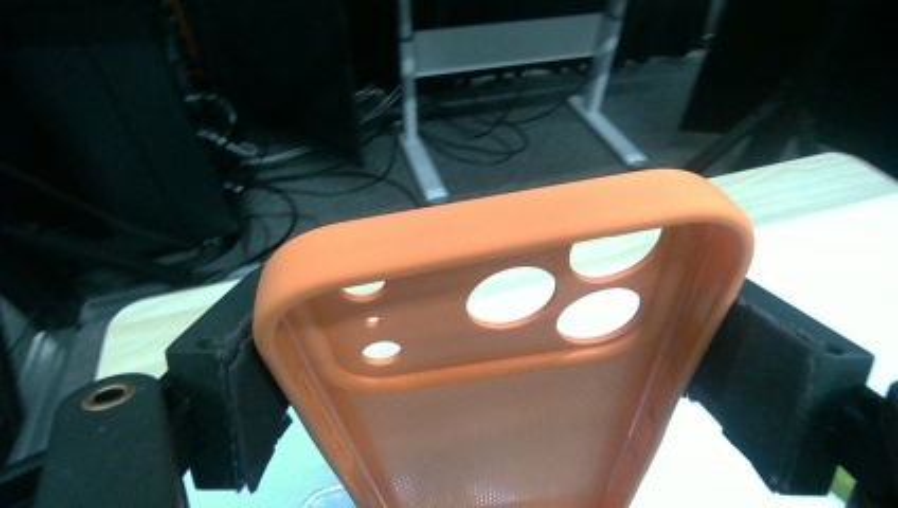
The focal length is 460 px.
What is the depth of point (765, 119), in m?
1.422
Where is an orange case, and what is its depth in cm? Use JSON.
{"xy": [509, 415], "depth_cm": 9.5}
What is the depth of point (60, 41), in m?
0.869
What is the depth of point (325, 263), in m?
0.062
